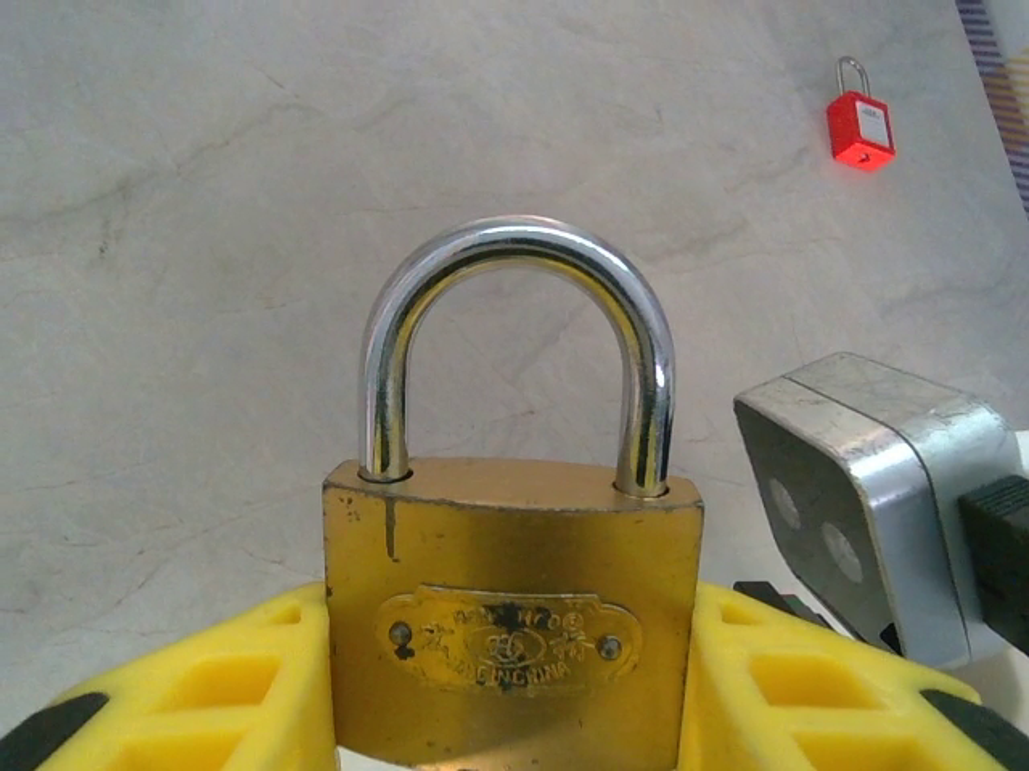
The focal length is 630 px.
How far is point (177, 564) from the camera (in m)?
0.23
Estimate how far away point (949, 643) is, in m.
0.09
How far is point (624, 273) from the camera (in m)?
0.08
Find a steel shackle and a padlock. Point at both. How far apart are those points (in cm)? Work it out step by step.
Steel shackle: at (499, 241), depth ≈ 7.3 cm
Padlock: at (512, 595), depth ≈ 7.2 cm
Offset in the image plane ≈ 4.1 cm
Depth offset = 7.3 - 7.2 = 0.1 cm
Total distance = sqrt(offset in the image plane^2 + depth offset^2) = sqrt(4.1^2 + 0.1^2) = 4.1 cm
